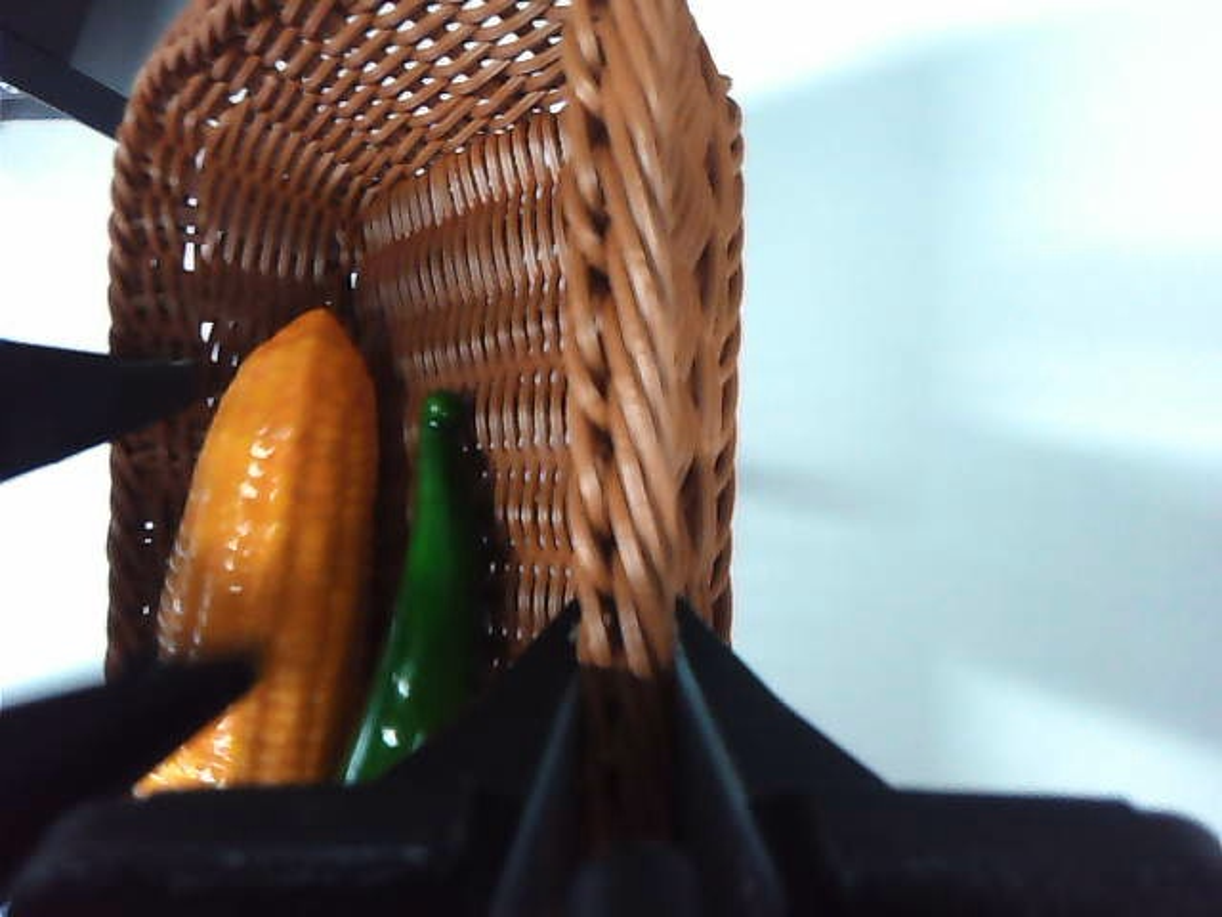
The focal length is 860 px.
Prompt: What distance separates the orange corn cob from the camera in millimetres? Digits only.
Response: 194

